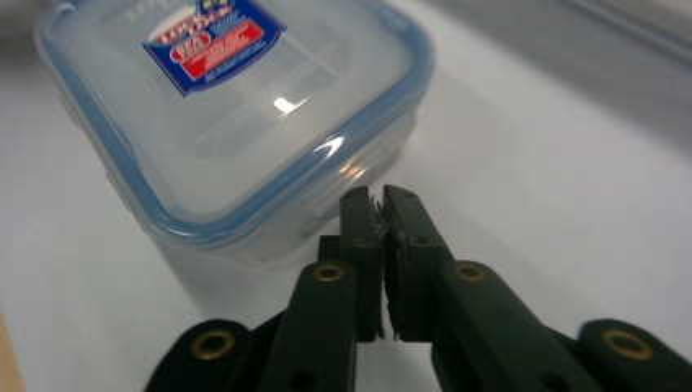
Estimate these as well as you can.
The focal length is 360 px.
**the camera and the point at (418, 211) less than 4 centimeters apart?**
no

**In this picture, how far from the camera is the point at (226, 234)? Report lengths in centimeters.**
8.4 centimeters

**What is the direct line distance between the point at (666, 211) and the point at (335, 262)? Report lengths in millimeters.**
122 millimeters

